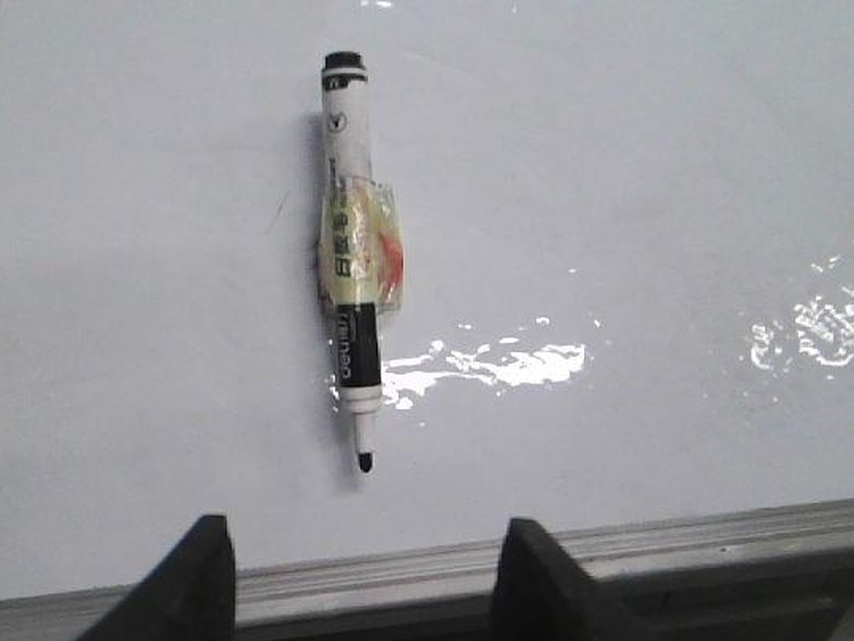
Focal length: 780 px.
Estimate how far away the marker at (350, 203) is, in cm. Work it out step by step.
True size ≈ 13.8 cm
Edges: (342, 52), (365, 472)
Size in pixels = √((365 - 342)² + (472 - 52)²) = 421 px
Depth = focal length × true size / size in pixels = 780 × 13.8 / 421 = 25.6 cm
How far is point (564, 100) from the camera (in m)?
0.29
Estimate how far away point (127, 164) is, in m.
0.27
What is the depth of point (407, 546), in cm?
28.4
